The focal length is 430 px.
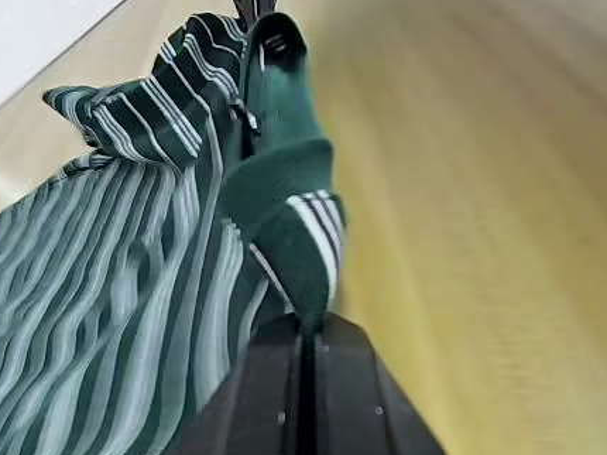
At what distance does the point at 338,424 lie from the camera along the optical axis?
6.0cm

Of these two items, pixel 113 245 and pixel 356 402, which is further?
pixel 113 245

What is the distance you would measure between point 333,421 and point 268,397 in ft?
0.035

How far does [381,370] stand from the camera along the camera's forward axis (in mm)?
71

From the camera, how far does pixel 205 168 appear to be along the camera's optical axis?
0.260 m

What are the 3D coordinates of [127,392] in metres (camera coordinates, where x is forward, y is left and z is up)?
(0.162, 0.069, -0.065)

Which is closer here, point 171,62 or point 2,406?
point 2,406

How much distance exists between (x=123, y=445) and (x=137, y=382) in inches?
0.98

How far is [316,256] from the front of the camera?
9.6 centimetres

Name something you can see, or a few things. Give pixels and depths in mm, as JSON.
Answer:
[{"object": "pinched cloth", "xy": [291, 260], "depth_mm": 98}]

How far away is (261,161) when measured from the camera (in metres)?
0.108

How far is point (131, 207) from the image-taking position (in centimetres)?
28.3

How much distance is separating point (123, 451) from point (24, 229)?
0.273 m

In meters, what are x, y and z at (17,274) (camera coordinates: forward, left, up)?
(0.301, 0.203, -0.034)

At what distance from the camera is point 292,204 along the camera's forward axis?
0.331 ft

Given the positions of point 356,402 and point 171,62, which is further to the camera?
point 171,62

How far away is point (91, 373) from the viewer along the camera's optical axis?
0.598 ft

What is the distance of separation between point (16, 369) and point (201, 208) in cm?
13.2
